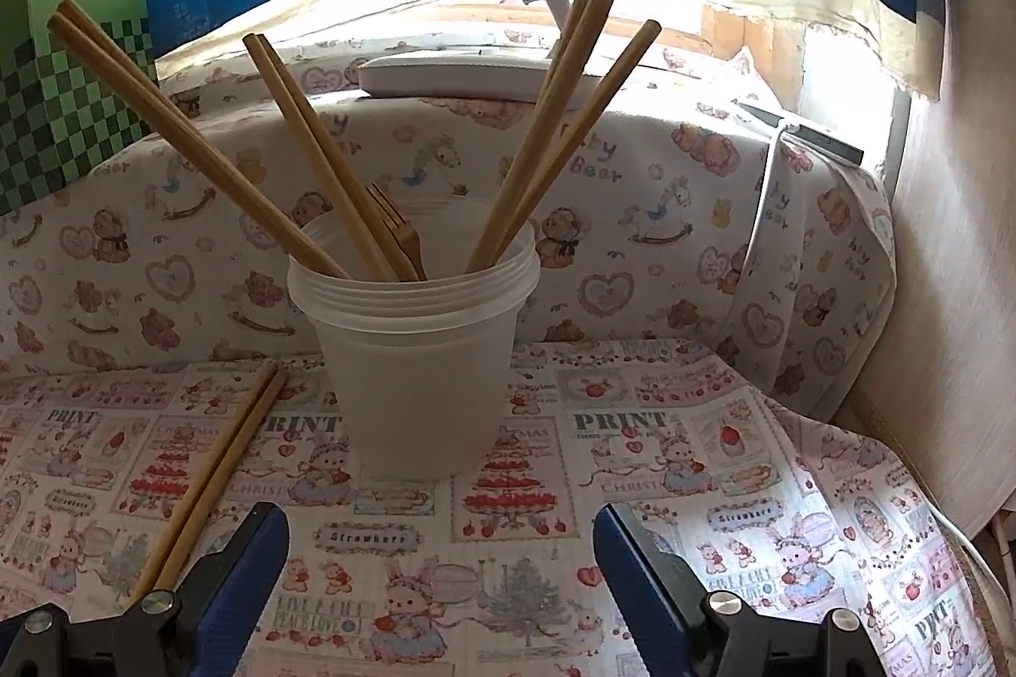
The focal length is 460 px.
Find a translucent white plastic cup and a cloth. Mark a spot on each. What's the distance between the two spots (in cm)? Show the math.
Translucent white plastic cup: pixel (414, 356), depth ≈ 15.5 cm
Cloth: pixel (126, 268), depth ≈ 23.2 cm
Offset across the image ≈ 19.7 cm
Depth offset = 23.2 − 15.5 = 7.7 cm
Distance = √(offset across the image² + depth offset²) = √(19.7² + 7.7²) = 21.2 cm
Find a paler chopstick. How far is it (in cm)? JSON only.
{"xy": [122, 85], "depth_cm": 6.7}
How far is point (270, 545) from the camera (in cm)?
9.9
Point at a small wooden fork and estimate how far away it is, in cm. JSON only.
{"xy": [406, 237], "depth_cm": 20.1}
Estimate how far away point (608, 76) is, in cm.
14.8
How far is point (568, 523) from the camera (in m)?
0.19
